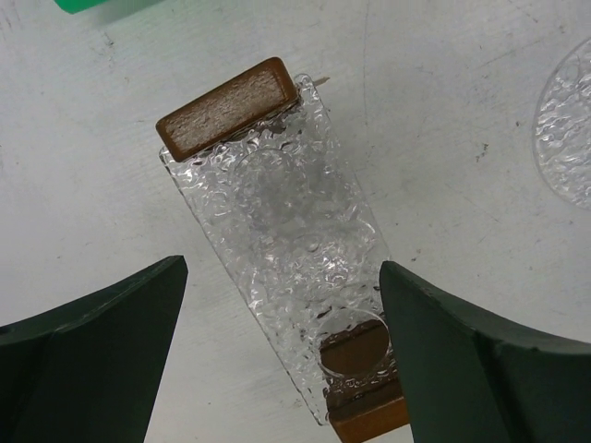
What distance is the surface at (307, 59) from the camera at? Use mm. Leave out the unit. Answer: 214
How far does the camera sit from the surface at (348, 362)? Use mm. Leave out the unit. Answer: 192
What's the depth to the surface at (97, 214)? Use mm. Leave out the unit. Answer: 236
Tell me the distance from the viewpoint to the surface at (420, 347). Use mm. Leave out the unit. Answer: 101
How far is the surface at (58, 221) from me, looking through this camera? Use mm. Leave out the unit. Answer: 237
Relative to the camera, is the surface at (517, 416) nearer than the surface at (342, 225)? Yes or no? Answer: Yes
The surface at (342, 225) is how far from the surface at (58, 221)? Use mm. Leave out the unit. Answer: 189
